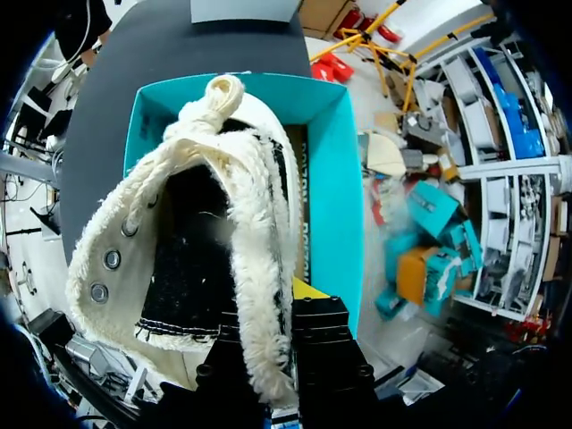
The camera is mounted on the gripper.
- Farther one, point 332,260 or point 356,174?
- Point 332,260.
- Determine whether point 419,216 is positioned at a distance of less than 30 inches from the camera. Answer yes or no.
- No.
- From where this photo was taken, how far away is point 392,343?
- 54.7 inches.
